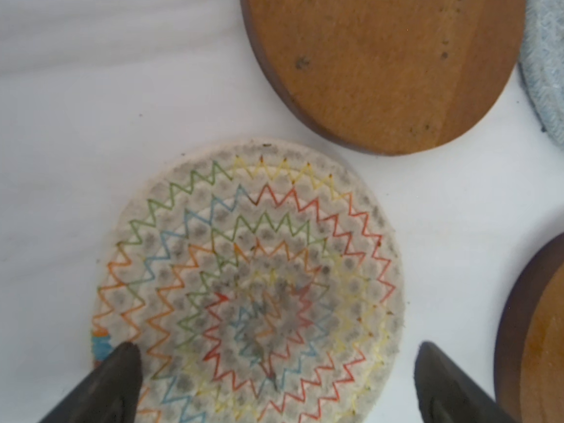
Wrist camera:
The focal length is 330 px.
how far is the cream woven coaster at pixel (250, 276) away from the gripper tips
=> The gap between the jaw tips and the cream woven coaster is about 2.4 cm.
